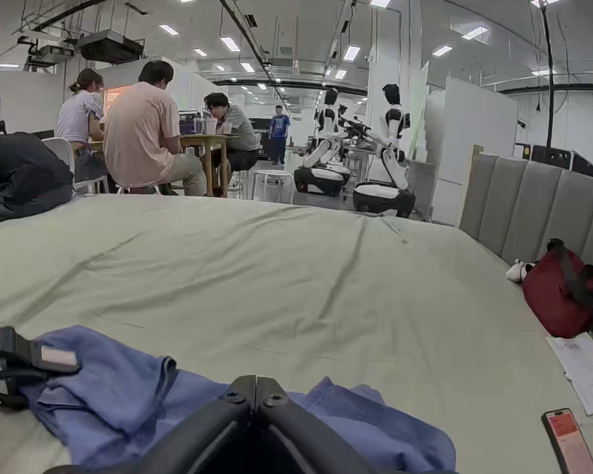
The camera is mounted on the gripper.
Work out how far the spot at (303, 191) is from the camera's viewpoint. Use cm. 385.9 cm.
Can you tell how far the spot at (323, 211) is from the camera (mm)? 1007 mm.
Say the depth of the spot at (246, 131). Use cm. 256.1 cm.
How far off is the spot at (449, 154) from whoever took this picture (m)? 2.708 m.
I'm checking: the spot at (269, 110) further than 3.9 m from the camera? Yes.
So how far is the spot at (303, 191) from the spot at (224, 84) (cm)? 561.7 cm.
